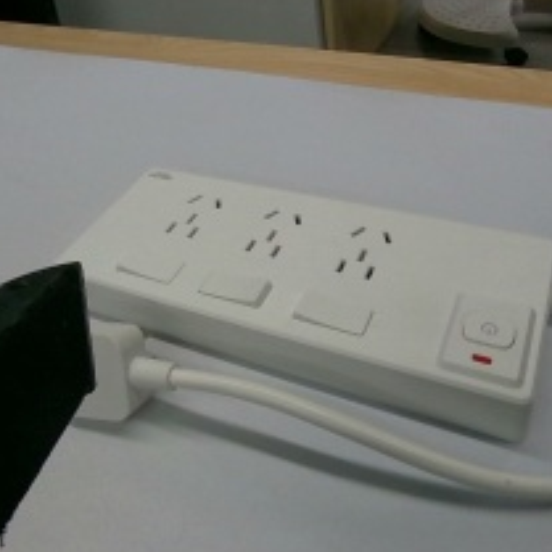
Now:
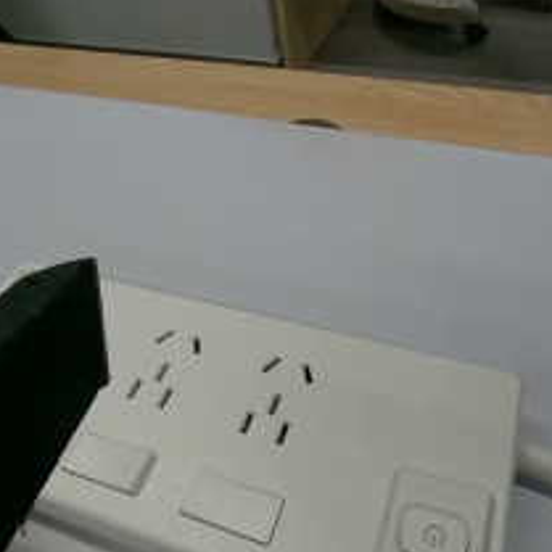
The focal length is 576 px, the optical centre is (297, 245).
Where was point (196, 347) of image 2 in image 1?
[297, 221]
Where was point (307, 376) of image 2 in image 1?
[387, 239]
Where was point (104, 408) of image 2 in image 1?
[226, 257]
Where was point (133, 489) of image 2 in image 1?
[255, 303]
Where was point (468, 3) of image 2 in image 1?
[510, 29]
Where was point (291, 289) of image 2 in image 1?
[366, 199]
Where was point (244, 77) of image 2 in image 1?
[315, 57]
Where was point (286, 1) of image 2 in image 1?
[335, 20]
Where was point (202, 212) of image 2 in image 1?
[287, 147]
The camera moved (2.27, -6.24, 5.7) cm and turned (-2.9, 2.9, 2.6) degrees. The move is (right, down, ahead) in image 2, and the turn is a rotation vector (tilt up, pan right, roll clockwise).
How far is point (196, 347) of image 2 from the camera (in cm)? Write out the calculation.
Match in image 1: (297, 221)
Lens distortion: small
Without the rotation = (297, 221) rotated by (2.9, -2.9, -2.6) degrees = (266, 192)
Parallax in y = 192 - 347 = -155 px
Pixels from centre = 192 - 245 = -53 px
Depth = (focal length * move down - pixels from centre * move ahead) / parallax = (576 * (-6.24) - (-53) * 5.7) / (-155) = (-3594.24 - (-302.1)) / (-155) = -3292.14 / (-155) = 21.2 cm
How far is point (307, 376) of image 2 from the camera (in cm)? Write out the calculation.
Match in image 1: (387, 239)
Lens distortion: small
Without the rotation = (387, 239) rotated by (2.9, -2.9, -2.6) degrees = (356, 207)
Parallax in y = 207 - 376 = -169 px
Pixels from centre = 207 - 245 = -38 px
Depth = (focal length * move down - pixels from centre * move ahead) / parallax = (576 * (-6.24) - (-38) * 5.7) / (-169) = (-3594.24 - (-216.6)) / (-169) = -3377.64 / (-169) = 20.0 cm
